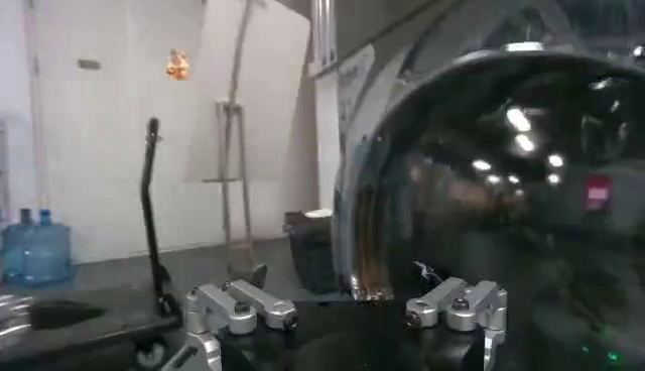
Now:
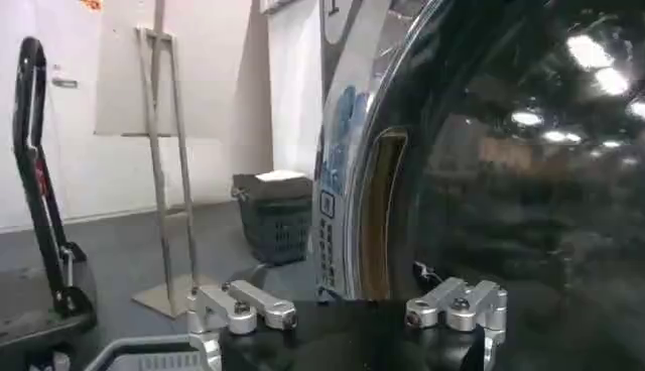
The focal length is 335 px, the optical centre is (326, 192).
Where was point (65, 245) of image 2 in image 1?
[158, 267]
